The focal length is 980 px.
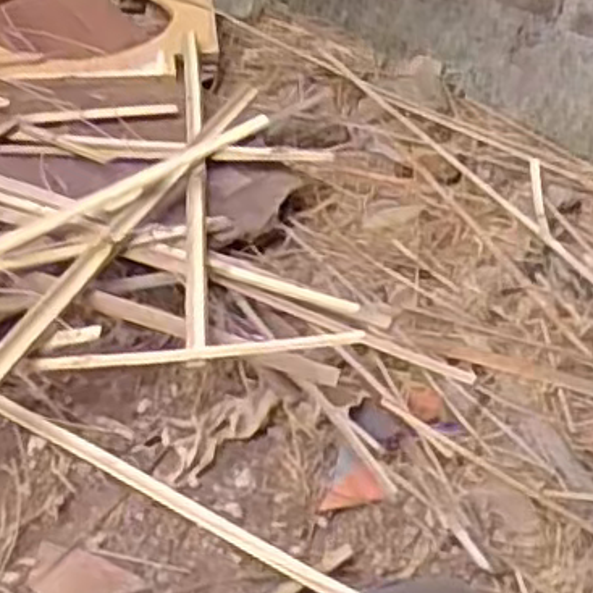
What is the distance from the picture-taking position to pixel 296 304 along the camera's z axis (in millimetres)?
1247

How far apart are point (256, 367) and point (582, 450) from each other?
0.40m

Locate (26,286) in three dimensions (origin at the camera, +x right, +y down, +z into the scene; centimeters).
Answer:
(-33.1, -1.3, 122.3)

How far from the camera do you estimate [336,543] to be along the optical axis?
1111mm

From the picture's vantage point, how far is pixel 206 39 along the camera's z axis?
1715 millimetres

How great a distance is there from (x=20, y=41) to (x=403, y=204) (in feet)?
2.55

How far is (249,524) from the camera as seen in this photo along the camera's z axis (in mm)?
1086

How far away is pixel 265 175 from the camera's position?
4.610ft

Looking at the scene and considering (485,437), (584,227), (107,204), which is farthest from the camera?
(584,227)

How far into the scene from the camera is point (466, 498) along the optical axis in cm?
110.0

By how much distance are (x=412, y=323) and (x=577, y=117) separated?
0.54 meters

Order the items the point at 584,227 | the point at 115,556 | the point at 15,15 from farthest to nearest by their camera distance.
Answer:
the point at 15,15 → the point at 584,227 → the point at 115,556

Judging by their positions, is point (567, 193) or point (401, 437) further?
point (567, 193)

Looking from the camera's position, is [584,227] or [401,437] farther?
[584,227]

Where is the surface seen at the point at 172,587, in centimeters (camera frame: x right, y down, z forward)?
(-12.6, 29.4, 102.2)

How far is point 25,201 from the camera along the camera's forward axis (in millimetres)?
1339

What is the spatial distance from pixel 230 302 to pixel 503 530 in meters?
0.44

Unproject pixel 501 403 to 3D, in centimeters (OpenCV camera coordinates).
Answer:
(24.8, 12.9, 118.8)

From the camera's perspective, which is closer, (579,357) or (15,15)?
(579,357)

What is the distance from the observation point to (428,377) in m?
1.21

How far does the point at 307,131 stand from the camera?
5.306 feet

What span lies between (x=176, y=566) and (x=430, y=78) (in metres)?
1.03

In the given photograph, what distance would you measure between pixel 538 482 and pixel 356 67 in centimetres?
88.4
